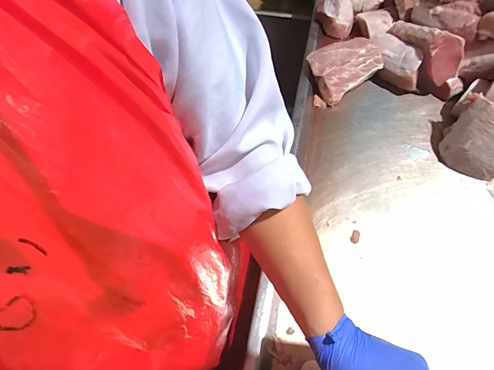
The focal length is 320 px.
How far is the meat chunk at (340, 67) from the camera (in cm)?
80.7
